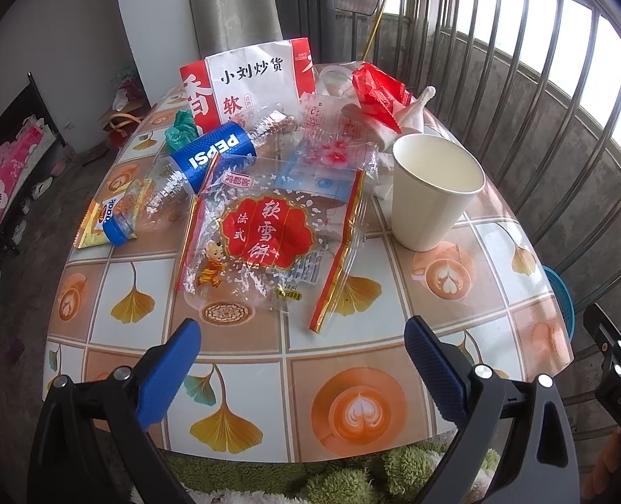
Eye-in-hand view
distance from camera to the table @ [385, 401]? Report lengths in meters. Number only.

0.152

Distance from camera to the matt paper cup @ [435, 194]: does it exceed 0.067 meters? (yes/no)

yes

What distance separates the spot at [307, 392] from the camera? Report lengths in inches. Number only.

6.2

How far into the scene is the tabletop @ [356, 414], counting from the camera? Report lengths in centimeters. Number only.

14.8

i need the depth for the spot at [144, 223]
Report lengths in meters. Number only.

0.226

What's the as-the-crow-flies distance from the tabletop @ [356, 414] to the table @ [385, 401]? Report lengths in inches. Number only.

0.9

